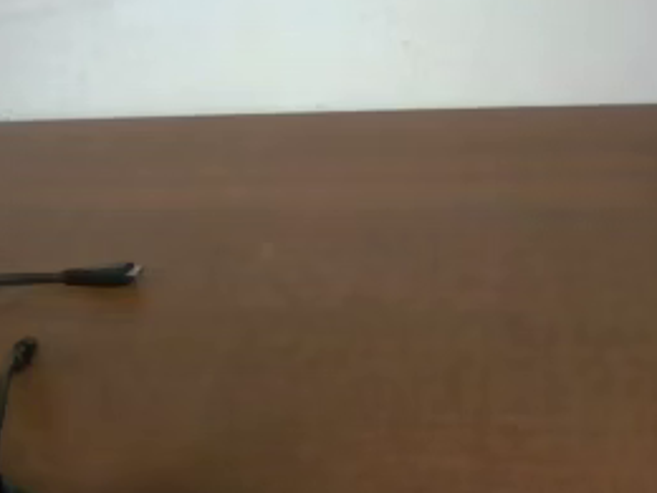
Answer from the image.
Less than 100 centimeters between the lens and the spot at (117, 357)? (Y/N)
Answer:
Y.
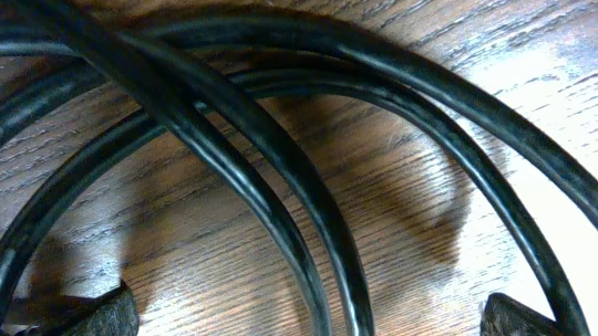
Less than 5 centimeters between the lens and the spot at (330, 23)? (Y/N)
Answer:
N.
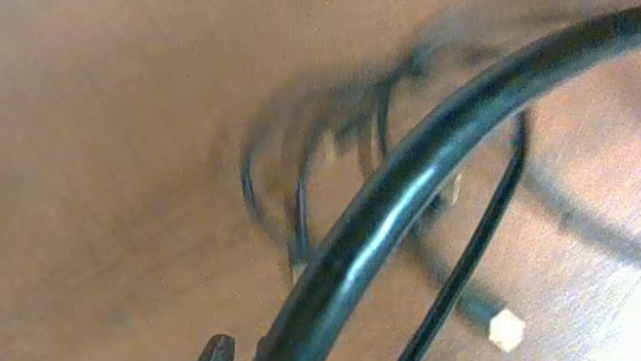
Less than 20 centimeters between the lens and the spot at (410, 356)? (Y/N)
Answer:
N.
